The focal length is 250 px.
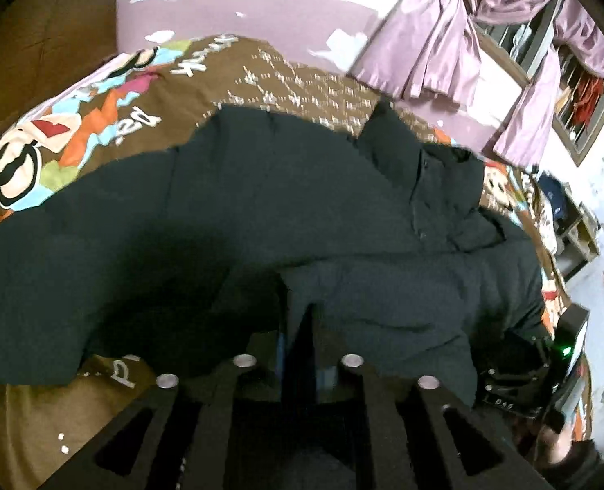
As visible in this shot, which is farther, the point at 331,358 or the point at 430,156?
the point at 430,156

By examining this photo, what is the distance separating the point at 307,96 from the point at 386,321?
50.5cm

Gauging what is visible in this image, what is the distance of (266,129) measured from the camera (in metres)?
0.207

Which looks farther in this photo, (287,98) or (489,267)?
(287,98)

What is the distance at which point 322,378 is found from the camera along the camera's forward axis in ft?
0.233

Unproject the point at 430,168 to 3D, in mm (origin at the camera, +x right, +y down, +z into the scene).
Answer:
(166, -98, 281)

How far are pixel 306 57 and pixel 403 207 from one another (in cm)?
77.6

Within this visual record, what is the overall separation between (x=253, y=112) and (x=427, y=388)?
247 millimetres

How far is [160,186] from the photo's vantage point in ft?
0.510

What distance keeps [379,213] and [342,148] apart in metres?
0.075

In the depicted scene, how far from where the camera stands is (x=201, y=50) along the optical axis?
436 millimetres

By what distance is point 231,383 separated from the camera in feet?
0.210

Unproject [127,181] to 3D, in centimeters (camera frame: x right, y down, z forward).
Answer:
(-11.8, -4.4, 13.5)

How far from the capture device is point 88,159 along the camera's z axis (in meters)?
0.236

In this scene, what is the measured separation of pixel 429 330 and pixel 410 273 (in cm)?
5.2

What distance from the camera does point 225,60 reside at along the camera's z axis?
41.9cm

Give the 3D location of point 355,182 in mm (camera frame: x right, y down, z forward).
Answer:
(50, -58, 223)

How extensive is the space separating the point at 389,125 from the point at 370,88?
0.655 metres

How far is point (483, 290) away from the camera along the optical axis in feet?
0.750

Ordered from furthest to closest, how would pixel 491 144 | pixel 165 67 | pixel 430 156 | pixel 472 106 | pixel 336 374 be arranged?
pixel 491 144
pixel 472 106
pixel 165 67
pixel 430 156
pixel 336 374

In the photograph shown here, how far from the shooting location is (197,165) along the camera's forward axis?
0.606 ft

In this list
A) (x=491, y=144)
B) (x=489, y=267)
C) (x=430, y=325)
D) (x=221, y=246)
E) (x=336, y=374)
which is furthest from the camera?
(x=491, y=144)

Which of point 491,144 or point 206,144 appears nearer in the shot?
point 206,144
